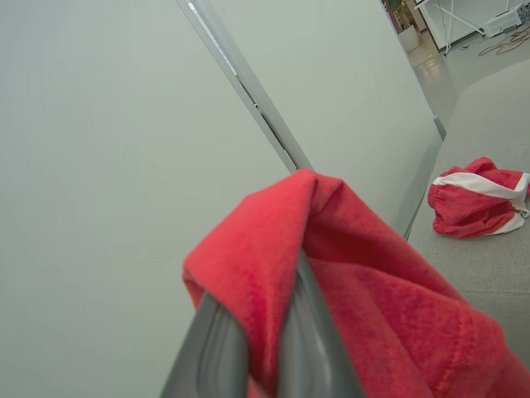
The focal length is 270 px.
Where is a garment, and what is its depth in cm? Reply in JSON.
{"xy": [478, 192], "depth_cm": 42.2}
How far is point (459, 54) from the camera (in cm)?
285.9
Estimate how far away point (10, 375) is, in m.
0.34
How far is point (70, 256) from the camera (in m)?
0.40
